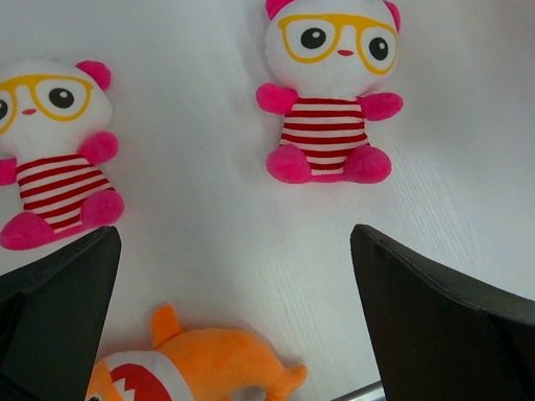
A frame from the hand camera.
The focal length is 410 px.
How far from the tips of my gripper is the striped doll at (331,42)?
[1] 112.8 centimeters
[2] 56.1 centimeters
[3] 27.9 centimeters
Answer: [3]
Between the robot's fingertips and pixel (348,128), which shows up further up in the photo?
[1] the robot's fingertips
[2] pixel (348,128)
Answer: [2]
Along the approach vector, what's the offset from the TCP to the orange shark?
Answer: 0.7 centimeters.
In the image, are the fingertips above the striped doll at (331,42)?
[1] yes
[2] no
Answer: [2]
